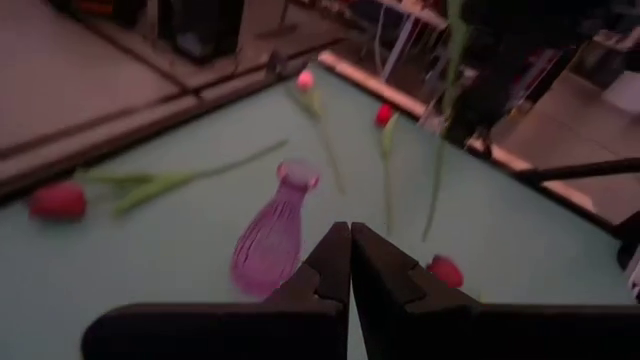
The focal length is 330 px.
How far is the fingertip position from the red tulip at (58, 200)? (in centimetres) 32.8 cm
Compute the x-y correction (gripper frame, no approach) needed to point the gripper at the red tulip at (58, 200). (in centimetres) left 26.3 cm / down 6.5 cm
